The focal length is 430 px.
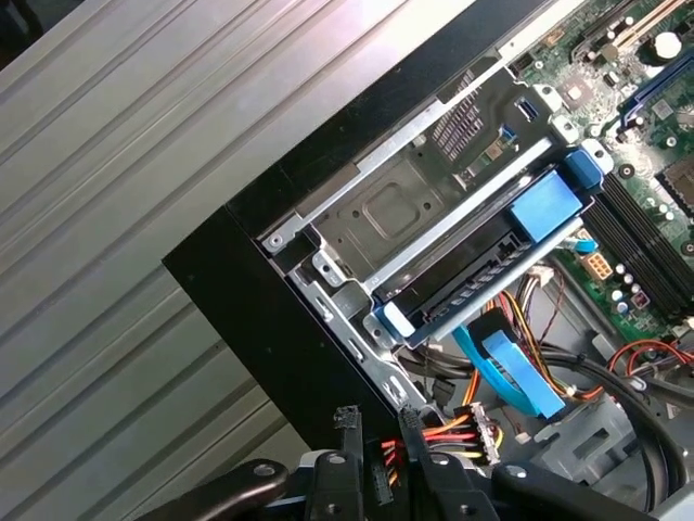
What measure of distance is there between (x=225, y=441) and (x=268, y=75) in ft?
0.992

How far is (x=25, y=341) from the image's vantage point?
35.3 cm

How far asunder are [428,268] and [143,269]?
0.259 meters

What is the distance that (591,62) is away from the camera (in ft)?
1.071

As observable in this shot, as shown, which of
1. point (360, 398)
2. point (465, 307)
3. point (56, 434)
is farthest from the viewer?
point (56, 434)

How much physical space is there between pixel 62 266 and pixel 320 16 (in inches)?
11.70

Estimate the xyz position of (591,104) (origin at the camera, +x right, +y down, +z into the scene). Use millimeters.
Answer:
(188, -124, 326)

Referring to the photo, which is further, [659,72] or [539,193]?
[659,72]

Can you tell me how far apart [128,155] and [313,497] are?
345mm

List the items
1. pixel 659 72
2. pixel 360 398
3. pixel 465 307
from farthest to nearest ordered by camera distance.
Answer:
pixel 659 72, pixel 465 307, pixel 360 398

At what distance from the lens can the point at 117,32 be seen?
35.1 cm

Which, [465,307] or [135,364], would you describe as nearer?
[465,307]

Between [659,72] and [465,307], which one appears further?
[659,72]

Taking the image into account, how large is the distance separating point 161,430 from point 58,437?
0.087m

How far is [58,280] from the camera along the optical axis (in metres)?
0.353

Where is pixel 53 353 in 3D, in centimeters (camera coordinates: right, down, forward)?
(-24.4, 7.3, 35.3)

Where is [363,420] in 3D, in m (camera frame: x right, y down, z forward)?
(0.007, 0.062, 0.172)

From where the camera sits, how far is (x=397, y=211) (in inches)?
13.58

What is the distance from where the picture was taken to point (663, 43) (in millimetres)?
320

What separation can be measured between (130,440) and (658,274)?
1.435 feet

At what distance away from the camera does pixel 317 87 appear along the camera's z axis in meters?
0.349

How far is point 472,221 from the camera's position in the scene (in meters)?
0.196

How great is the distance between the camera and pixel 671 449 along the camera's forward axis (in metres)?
0.226
